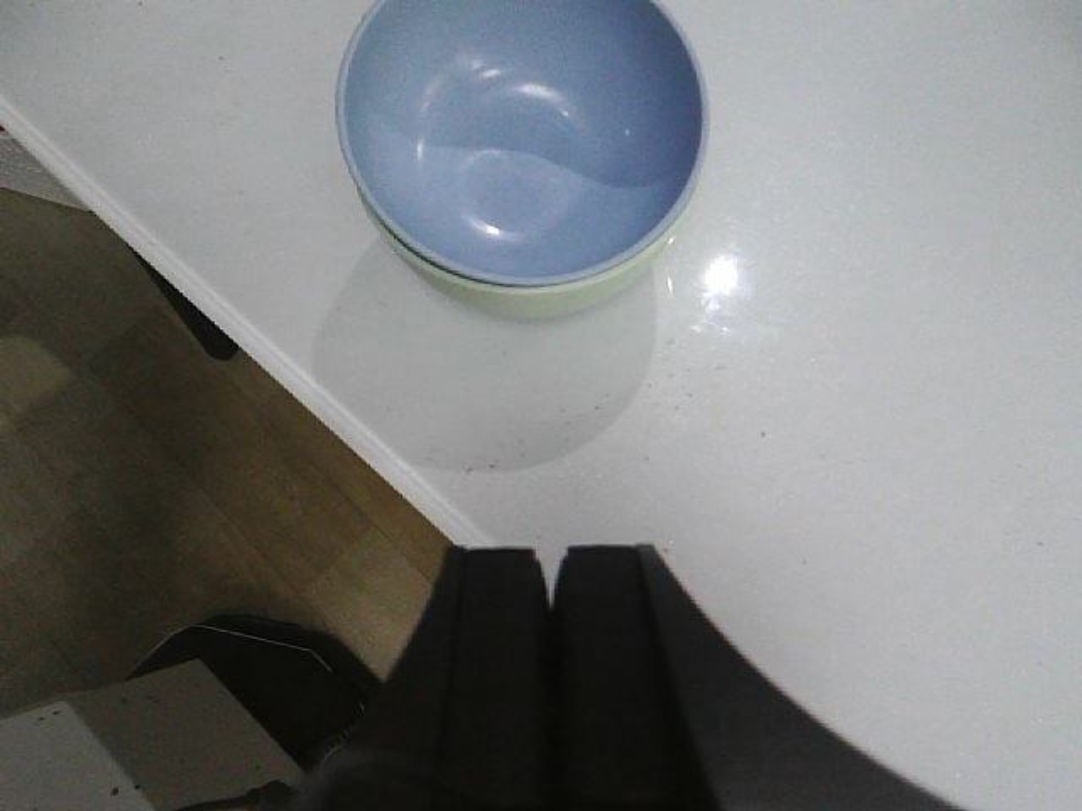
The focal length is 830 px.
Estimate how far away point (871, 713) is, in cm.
28.8
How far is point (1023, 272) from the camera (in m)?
0.356
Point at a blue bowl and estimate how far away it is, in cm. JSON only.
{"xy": [524, 136], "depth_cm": 35.8}
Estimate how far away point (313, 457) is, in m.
1.161
